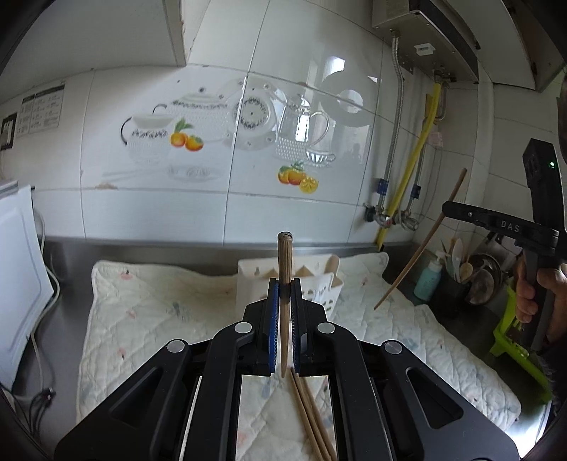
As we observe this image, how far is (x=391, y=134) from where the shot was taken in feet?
1.703

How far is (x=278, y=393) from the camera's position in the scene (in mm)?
259

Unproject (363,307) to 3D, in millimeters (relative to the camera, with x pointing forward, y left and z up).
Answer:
(502, -194, -198)

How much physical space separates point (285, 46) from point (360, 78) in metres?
0.206

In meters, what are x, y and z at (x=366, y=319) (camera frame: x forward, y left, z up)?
(0.458, -0.190, -0.211)

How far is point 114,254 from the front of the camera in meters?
0.351

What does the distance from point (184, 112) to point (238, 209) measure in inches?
9.04

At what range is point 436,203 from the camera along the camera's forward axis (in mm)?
626

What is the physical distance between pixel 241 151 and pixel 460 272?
0.717 meters

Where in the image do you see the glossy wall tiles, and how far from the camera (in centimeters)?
(301, 149), 44.8 centimeters

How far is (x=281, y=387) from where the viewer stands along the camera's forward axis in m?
0.271

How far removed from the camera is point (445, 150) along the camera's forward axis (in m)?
0.573

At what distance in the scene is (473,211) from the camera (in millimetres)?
172

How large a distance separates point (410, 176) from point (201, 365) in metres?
0.633

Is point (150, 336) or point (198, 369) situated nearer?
point (198, 369)

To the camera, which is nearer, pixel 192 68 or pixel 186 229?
pixel 192 68

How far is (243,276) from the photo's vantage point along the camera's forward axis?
1.004 ft
